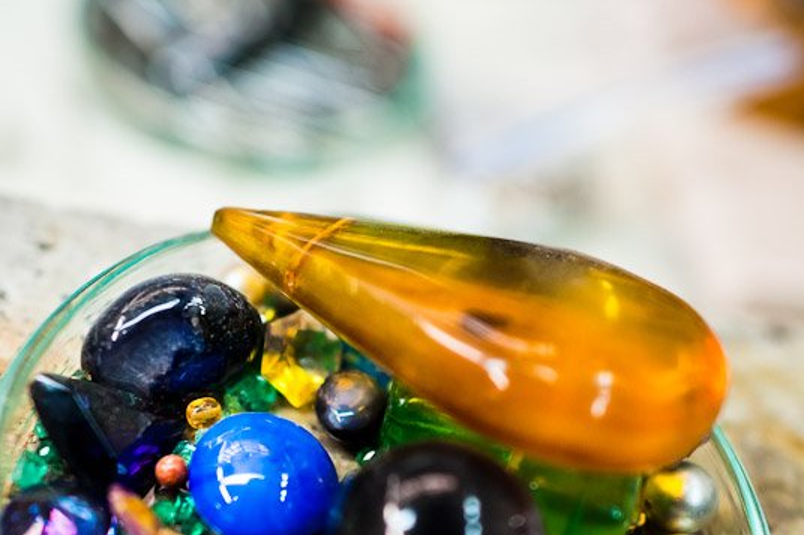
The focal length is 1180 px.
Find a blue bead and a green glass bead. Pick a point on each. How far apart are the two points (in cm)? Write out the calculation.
Blue bead: pixel (173, 339), depth ≈ 13.6 cm
Green glass bead: pixel (552, 487), depth ≈ 13.0 cm
Offset across the image ≈ 4.6 cm
Depth offset = 13.6 − 13.0 = 0.6 cm
Distance = √(offset across the image² + depth offset²) = √(4.6² + 0.6²) = 4.6 cm
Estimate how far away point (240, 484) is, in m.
0.129
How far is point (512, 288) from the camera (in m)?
0.129
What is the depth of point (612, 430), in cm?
12.0
